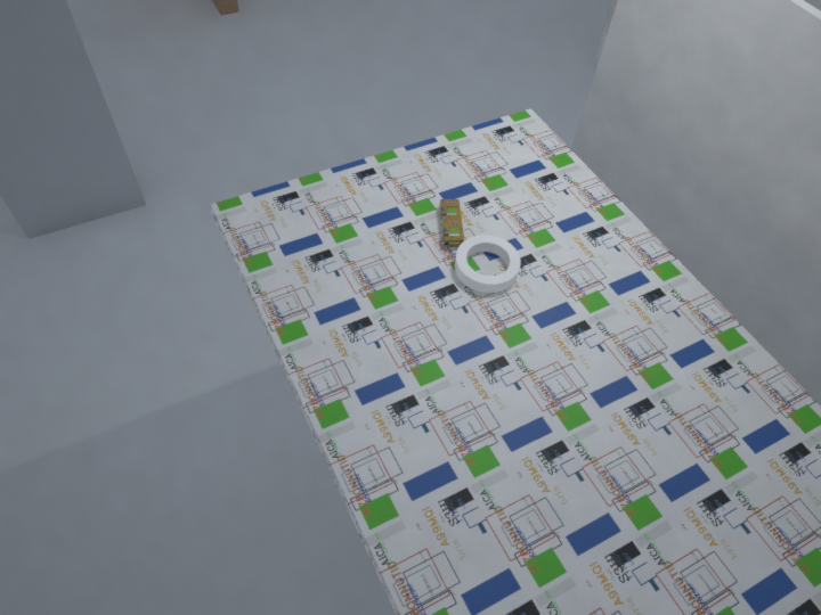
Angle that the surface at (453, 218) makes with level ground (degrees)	0°
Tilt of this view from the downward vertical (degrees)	36°
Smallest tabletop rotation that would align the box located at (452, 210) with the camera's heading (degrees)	7°
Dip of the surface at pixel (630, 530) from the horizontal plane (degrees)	0°
